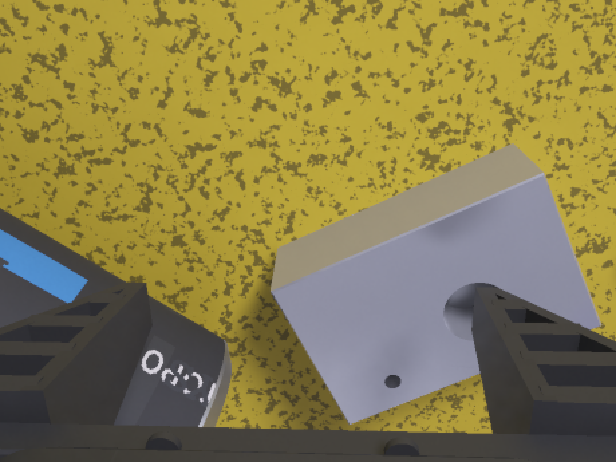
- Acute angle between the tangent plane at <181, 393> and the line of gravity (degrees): 23°
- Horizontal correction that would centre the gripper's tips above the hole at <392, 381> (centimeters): 4.4 cm
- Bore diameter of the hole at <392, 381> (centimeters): 0.5 cm
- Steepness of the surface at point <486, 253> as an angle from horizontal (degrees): 0°
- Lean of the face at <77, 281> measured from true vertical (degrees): 0°
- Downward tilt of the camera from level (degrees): 65°
